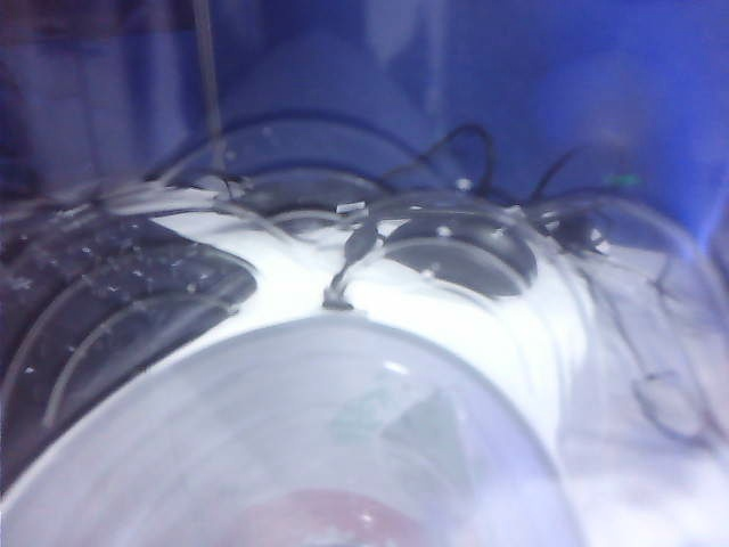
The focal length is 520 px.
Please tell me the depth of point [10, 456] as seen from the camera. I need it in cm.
Approximately 19.4 cm.
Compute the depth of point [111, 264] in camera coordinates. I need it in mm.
Point [111, 264] sits about 292 mm away.
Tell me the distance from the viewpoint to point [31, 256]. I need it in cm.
It's about 28.4 cm away.
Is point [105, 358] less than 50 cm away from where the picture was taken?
yep
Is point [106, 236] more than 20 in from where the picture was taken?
nope
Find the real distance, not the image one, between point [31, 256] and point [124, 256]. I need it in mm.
approx 46 mm
